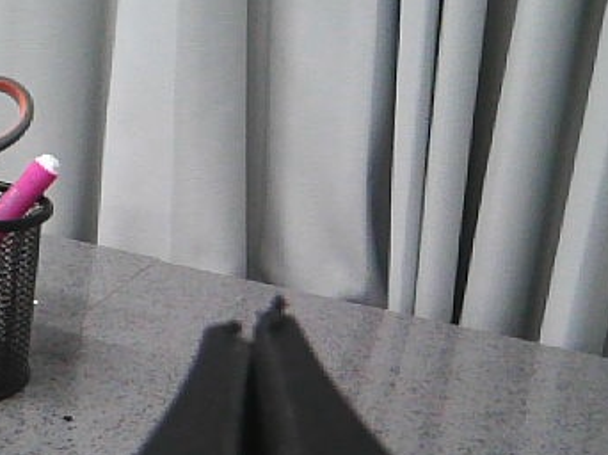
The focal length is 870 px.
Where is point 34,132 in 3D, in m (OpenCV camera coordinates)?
(-0.227, -0.080, 0.718)

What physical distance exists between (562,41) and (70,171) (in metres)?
0.41

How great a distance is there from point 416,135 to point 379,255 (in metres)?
0.11

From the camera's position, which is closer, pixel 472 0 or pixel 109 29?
pixel 472 0

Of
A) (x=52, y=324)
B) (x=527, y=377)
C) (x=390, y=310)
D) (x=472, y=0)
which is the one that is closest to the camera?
(x=52, y=324)

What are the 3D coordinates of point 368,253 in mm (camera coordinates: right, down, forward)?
(53, 21, 722)

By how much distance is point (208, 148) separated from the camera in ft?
2.25

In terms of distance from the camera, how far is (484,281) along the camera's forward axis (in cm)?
69.4

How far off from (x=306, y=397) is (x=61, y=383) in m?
0.42

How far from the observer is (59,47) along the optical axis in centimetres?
70.2

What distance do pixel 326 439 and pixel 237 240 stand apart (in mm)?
632

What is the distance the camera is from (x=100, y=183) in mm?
741

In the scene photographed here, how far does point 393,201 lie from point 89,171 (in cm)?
26.1

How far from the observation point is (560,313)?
676 millimetres

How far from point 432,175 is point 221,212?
0.17 m

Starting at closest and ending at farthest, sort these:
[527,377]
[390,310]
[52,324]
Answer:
[52,324] → [527,377] → [390,310]

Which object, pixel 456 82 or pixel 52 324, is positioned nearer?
pixel 52 324

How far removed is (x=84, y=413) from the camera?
1.487 ft

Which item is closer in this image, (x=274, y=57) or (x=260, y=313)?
(x=260, y=313)

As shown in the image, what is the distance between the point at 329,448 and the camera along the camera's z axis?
8.3 cm

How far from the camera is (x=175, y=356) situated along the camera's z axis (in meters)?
0.54

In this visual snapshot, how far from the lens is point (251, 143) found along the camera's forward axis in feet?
2.33

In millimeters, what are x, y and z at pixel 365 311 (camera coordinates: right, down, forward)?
(46, 63, 665)
